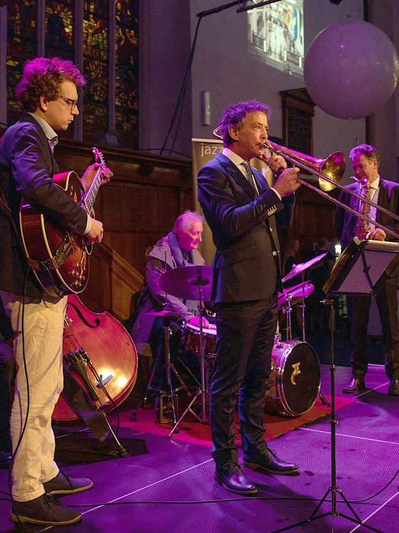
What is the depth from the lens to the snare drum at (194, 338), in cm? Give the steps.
Edges: (180, 340), (216, 340)
True size parallel to the image plane ≈ 23.9 cm
Apparent size = 216 − 180 = 36 px
Focal length ≈ 610 px
Distance from the camera = focal length × true size / apparent size = 610 × 23.9 / 36 = 405.0 cm
